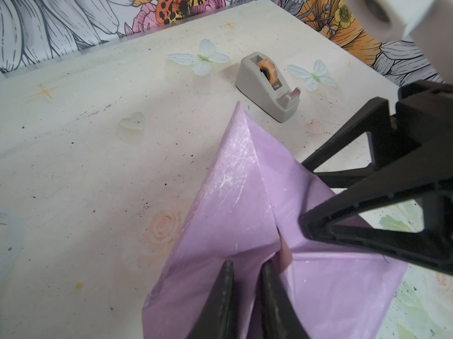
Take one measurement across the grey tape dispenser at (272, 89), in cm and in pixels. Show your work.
Actual span ≈ 12.2 cm
Opposite edges: (240, 62), (296, 109)
Span in the image = √((296 - 240)² + (109 - 62)²) = 73 px
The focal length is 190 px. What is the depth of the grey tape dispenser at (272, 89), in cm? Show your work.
Distance from the camera = focal length × actual span / span in the image = 190 × 12.2 / 73 = 31.8 cm
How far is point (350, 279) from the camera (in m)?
0.106
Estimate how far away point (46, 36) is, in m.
0.316
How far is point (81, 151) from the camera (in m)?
0.250
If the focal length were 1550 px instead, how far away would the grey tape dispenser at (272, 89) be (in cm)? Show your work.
Distance from the camera = focal length × actual span / span in the image = 1550 × 12.2 / 73 = 259.0 cm
